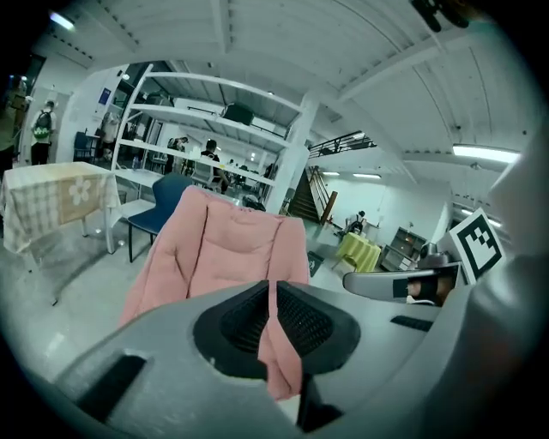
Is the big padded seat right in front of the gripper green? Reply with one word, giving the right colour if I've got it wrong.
Pink
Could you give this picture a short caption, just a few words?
Robot gripper in a busy workshop
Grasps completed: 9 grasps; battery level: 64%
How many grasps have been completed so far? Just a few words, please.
9 grasps
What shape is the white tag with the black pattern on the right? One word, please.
Square
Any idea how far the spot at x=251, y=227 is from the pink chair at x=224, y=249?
about 6.5 inches
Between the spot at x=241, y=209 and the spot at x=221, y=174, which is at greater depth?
the spot at x=221, y=174
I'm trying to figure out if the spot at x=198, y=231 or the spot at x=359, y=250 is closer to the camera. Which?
the spot at x=198, y=231
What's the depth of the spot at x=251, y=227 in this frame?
about 24.0 inches
